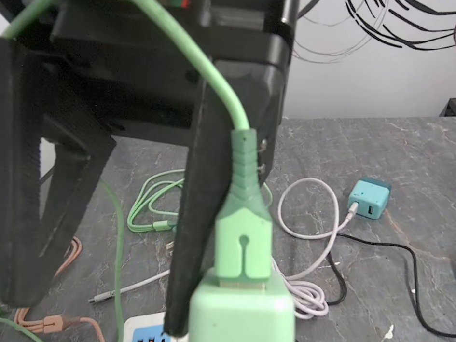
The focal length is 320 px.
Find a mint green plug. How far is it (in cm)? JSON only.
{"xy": [244, 221], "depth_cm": 8.4}
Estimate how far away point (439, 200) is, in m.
0.420
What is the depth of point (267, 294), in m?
0.078
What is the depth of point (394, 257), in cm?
36.1
